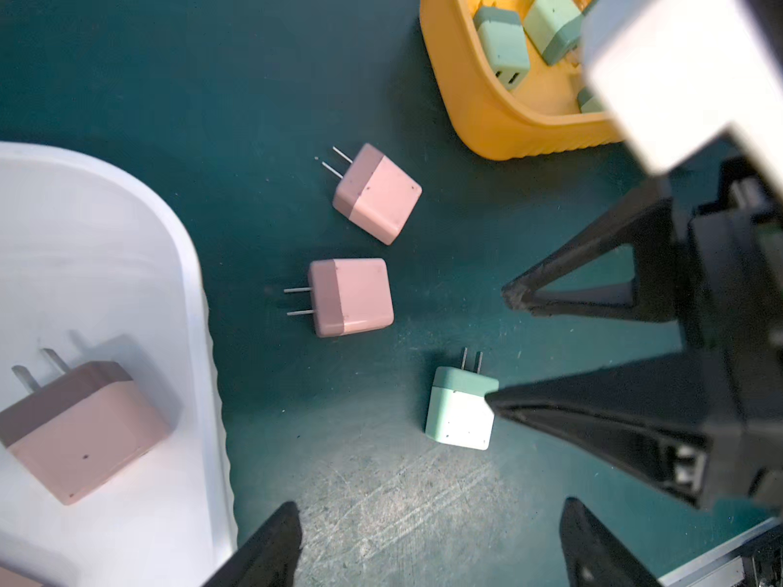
Does moving the gripper forward 10 centimetres result in the fingertips stopping short of the pink plug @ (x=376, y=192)?
A) Yes
B) No
A)
With a reach of 9 centimetres from the fingertips, would the gripper be unable to touch the white tray @ (x=85, y=274) without moving the arm?
A) No
B) Yes
B)
In the wrist camera image, does the white tray @ (x=85, y=274) need to be moved right or left to be at the pink plug?
A) right
B) left
A)
Should the gripper go down or up in the frame to widen its gap from the pink plug?
A) up
B) down
B)
